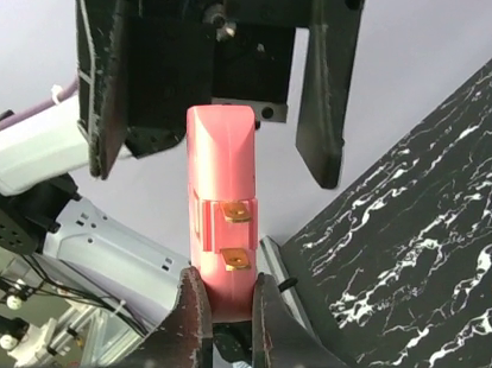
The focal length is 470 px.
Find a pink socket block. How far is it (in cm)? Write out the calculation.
Pixel: (219, 159)
Edge pixels: (219, 104), (225, 321)
Size in the image = √((225 - 219)² + (321 - 104)²) = 217 px
Real size ≈ 6.0 cm
Depth = focal length · real size / size in the image = 470 · 6.0 / 217 = 13.0 cm
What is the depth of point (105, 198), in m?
0.815
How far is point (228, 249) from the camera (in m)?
0.127
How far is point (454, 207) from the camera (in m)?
0.572
